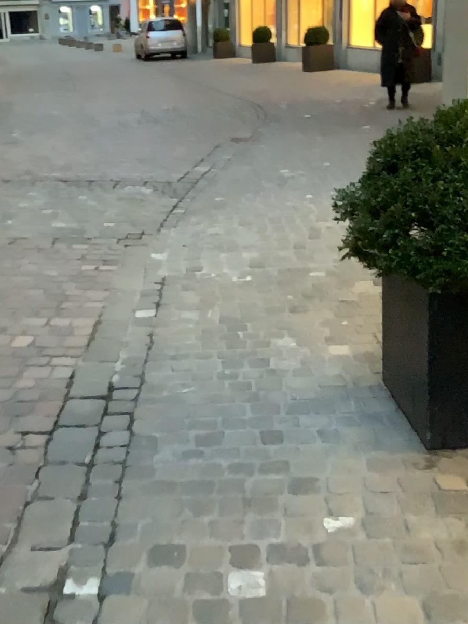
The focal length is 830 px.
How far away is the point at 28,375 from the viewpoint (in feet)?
10.5

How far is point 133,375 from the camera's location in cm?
322

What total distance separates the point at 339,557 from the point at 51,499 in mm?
836

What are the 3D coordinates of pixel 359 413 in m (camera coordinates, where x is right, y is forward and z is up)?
(0.42, 2.83, -0.34)

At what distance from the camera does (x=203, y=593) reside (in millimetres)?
1995

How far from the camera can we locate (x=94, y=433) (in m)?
2.78

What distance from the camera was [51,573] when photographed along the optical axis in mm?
2082

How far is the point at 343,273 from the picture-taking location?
13.9 ft

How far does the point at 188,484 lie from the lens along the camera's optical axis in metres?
2.46

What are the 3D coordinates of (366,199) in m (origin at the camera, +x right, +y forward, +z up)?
(0.40, 2.52, 0.34)

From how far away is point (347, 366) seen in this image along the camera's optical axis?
3.20m

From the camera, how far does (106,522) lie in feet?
7.50

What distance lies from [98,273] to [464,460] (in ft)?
7.99

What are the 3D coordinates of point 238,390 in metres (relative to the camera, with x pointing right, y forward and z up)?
(0.01, 3.05, -0.28)
